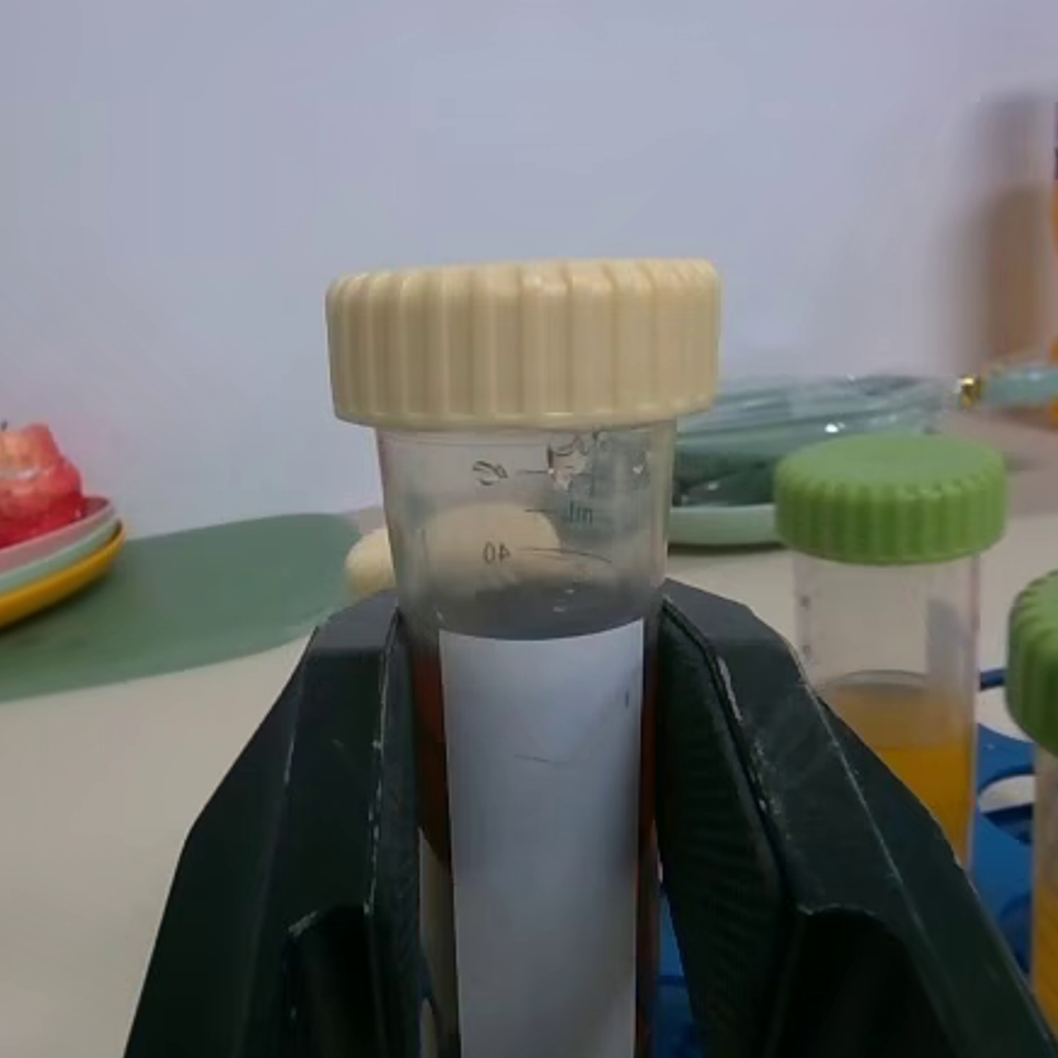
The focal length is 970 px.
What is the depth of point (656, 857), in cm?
8.9
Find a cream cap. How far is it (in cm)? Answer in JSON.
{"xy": [498, 345], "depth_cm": 7.0}
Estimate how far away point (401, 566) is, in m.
0.09
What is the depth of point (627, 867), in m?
0.09
